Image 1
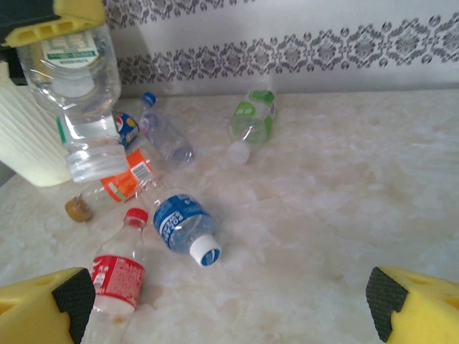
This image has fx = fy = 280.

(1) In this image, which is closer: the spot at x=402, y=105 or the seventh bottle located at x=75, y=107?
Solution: It looks like the seventh bottle located at x=75, y=107 is nearer.
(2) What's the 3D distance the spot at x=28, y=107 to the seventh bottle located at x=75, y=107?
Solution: Close to 13.6 inches.
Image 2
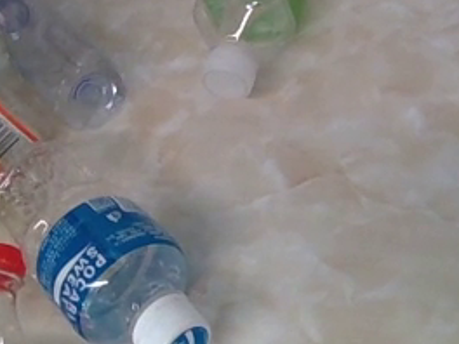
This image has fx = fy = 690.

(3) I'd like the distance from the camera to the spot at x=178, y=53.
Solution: Estimated at 19.4 inches.
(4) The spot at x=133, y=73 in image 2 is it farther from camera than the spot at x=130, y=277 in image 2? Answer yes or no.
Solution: Yes
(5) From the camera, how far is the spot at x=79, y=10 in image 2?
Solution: 22.7 inches, roughly.
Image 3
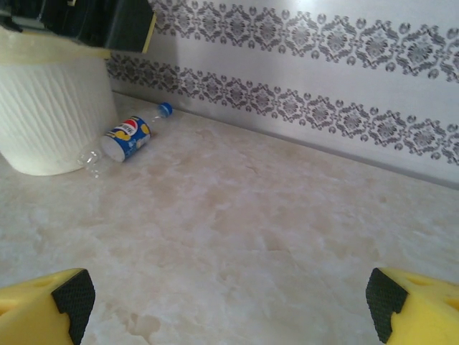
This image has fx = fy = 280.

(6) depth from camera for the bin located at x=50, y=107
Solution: Around 17.2 inches.
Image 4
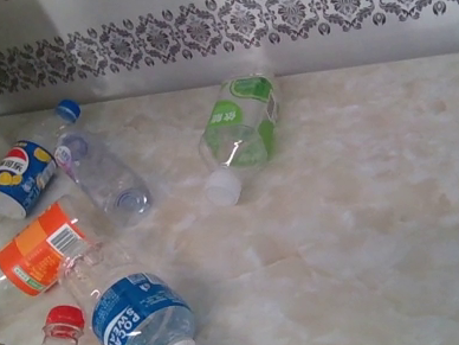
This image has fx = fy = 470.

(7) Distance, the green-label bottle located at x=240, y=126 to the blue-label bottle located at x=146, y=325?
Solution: Looks like 7.9 inches.
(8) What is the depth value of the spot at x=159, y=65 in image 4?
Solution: Looks like 24.8 inches.
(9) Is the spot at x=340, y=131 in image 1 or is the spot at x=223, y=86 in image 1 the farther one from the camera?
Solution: Looks like the spot at x=223, y=86 in image 1.
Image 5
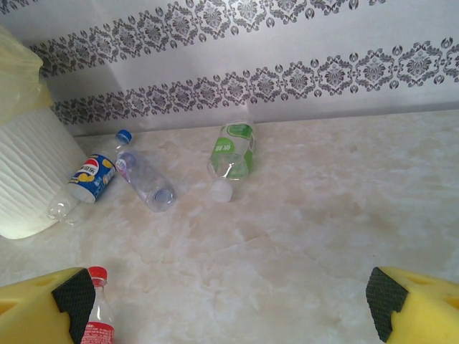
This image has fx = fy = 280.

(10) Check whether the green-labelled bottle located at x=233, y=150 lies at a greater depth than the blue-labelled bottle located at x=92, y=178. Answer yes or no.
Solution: No
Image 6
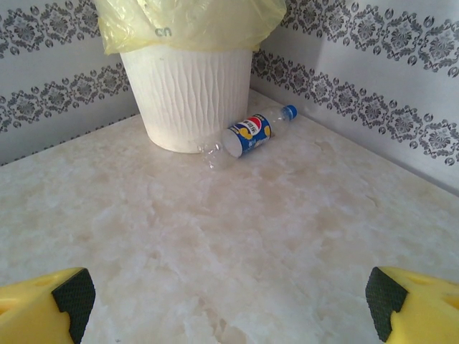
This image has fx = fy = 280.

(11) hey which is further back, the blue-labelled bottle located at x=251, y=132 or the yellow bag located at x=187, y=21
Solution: The blue-labelled bottle, I'd say.
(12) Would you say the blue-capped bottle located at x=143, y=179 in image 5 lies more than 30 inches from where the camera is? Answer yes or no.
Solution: No
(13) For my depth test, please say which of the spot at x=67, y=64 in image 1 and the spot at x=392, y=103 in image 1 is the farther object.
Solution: It would be the spot at x=392, y=103 in image 1.
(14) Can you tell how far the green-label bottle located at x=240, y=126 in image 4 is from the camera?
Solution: Around 17.1 inches.
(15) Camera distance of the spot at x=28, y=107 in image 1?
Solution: Around 17.8 inches.
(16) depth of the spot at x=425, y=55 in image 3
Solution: It's 16.0 inches away.
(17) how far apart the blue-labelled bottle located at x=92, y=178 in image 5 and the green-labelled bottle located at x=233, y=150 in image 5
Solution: Around 10.9 inches, point to point.
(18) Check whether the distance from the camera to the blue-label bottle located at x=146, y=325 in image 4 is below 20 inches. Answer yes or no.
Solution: Yes
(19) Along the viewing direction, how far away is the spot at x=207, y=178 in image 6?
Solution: Roughly 19.9 inches.
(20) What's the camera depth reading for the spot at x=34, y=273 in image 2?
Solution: It's roughly 14.9 inches from the lens.
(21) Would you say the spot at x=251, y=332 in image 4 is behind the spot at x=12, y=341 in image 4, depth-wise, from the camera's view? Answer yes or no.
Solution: No
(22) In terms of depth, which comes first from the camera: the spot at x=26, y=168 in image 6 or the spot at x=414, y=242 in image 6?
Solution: The spot at x=414, y=242 in image 6 is nearer.
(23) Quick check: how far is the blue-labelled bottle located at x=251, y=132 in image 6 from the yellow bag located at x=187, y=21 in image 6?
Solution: My estimate is 8.5 inches.
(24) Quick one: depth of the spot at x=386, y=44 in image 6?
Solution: Around 18.2 inches.
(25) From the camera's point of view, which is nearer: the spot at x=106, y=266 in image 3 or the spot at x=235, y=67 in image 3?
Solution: I'd say the spot at x=106, y=266 in image 3.
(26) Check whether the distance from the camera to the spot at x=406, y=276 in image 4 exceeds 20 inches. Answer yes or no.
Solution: No
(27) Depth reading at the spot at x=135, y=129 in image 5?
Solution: 27.5 inches or so.
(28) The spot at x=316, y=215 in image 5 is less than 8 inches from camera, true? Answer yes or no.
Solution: No
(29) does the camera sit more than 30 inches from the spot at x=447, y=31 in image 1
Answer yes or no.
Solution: No
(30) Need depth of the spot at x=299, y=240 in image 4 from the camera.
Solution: That's 15.2 inches.
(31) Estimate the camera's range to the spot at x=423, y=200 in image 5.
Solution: About 13.5 inches from the camera.
